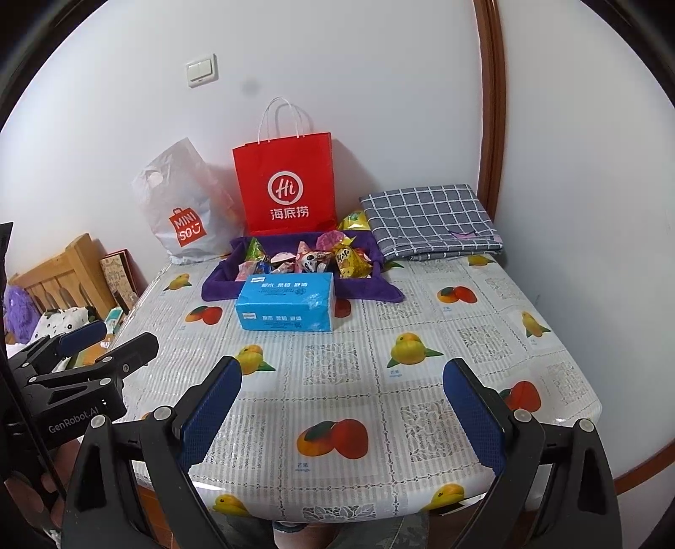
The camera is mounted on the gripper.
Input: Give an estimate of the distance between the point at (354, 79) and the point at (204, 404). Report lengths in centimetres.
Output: Approximately 72.3 cm.
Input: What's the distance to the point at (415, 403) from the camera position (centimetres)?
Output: Approximately 30.1 cm.
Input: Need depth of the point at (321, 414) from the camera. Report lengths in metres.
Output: Approximately 0.297 m.
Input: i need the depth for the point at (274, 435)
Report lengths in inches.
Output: Approximately 10.7 in.
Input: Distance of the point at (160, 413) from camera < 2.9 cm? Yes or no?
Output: No.
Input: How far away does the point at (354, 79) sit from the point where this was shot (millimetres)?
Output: Approximately 508 mm.
